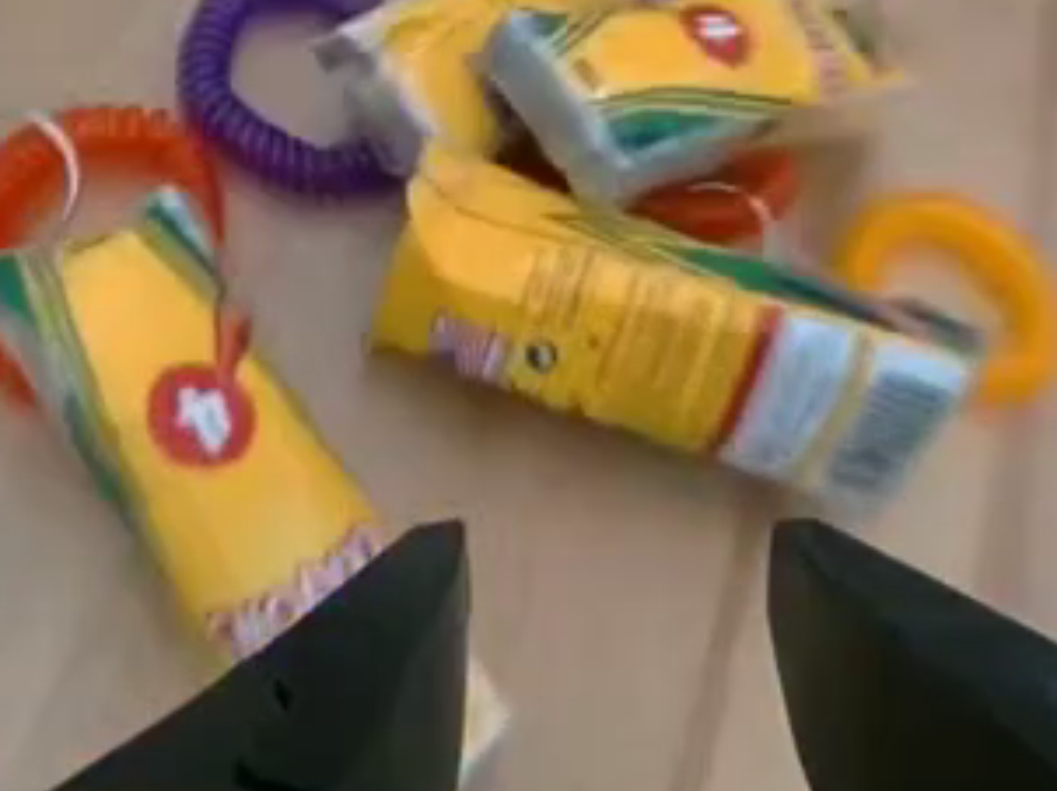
Direction in the image for moving the yellow crayon pack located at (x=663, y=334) to the glue-stick-style tube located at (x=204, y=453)? Answer up or down.
down
The glue-stick-style tube stays put; if you carried the yellow crayon pack there, would you move it right or left across the image?
left
Is a gripper opening of 80 mm too small to fit around the yellow crayon pack? Yes or no?
No.
